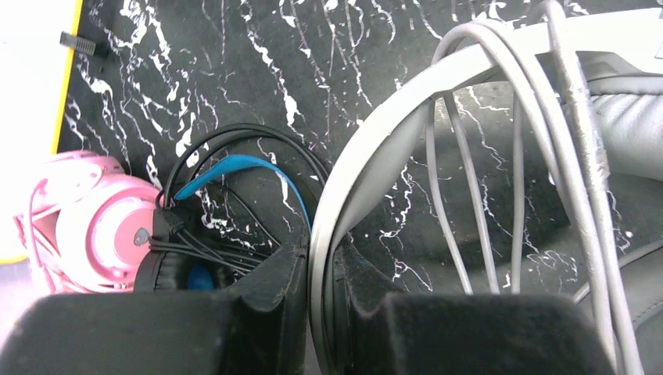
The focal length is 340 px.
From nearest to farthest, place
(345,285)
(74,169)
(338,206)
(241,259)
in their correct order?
(345,285) < (338,206) < (241,259) < (74,169)

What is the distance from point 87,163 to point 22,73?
0.435 ft

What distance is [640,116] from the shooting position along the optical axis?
0.10 m

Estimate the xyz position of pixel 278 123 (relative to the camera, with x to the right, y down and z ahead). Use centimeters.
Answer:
(-4.5, -6.5, 32.6)

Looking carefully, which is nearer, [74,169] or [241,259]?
[241,259]

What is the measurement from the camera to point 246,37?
12.81 inches

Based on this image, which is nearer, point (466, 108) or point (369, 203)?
point (369, 203)

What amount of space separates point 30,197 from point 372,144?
0.31 metres

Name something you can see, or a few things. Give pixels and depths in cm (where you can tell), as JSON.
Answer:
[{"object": "black-and-blue headphones", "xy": [227, 167], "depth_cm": 30.3}, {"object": "grey cord", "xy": [518, 164]}, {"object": "pink headphones", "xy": [94, 226], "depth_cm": 28.8}]

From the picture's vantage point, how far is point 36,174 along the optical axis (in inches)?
11.35

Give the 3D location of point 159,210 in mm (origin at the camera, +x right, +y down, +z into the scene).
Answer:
(-148, 18, 300)

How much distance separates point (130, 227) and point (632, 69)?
1.137 feet

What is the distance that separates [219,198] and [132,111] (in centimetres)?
14.5

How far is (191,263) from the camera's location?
0.29 metres

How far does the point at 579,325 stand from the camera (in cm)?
3.3

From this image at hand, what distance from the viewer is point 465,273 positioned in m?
0.29

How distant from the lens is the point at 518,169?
26.4 centimetres

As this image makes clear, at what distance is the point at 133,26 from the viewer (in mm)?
363
